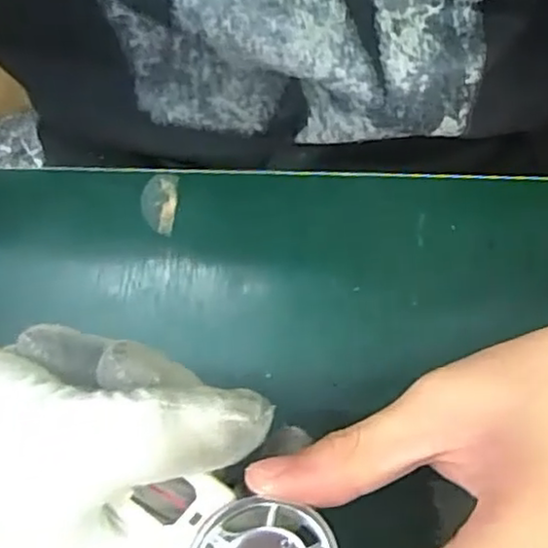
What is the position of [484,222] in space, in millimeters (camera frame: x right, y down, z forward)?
(100, -24, 308)

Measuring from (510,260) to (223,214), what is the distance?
0.443 ft

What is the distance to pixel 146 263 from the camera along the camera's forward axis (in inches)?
12.65

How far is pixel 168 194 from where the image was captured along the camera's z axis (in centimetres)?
33.3

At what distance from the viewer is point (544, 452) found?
15.5 cm

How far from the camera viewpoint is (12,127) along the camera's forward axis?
4.181 feet

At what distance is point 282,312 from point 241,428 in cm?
11.6

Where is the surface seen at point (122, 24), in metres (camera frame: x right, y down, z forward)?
(-0.068, -0.118, 0.348)

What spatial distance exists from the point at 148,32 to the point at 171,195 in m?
0.079

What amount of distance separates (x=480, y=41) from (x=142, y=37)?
16.2 cm

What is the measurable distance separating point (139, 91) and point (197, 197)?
0.262 ft

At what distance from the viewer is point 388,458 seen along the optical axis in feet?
0.592

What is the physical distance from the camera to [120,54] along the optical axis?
1.190 ft

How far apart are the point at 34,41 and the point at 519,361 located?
11.47 inches

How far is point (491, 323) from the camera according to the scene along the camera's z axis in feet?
0.943

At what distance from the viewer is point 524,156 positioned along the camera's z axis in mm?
378

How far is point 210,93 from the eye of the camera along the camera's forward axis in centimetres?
36.4

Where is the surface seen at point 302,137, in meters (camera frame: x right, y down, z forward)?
(0.017, -0.069, 0.353)

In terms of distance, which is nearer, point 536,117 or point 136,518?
point 136,518

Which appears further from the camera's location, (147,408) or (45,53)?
(45,53)
